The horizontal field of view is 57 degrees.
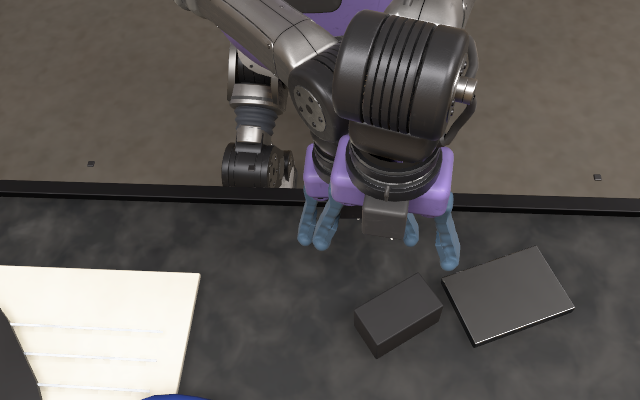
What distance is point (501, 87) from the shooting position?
6.347 feet

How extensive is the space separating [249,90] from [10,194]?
644 mm

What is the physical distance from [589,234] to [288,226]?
1.280 ft

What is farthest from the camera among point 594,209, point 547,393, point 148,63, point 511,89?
point 148,63

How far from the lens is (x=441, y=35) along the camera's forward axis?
0.33m

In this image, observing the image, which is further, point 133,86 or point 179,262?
point 133,86

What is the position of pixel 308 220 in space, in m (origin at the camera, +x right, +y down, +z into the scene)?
(-0.012, 0.022, 0.620)

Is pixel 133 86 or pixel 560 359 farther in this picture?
pixel 133 86

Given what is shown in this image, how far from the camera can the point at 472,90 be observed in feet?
1.12

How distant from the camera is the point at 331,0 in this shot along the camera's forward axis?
92.0cm

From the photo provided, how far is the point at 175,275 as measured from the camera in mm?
742

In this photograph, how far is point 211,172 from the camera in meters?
1.81

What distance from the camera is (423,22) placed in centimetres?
33.9

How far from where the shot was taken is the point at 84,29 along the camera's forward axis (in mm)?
2205

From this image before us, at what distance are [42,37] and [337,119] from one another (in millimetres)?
2112

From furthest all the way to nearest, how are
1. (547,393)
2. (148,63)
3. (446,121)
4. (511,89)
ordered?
(148,63) > (511,89) > (547,393) > (446,121)

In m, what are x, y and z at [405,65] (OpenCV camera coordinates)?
(0.047, -0.074, 0.324)

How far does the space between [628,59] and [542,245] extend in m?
1.53

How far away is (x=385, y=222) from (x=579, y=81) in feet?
5.78

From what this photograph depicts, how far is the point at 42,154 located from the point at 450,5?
1.81 m

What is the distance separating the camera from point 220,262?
0.76 metres

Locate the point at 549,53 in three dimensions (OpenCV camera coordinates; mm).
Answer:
(787, -502, 2007)

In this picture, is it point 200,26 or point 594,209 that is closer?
point 594,209
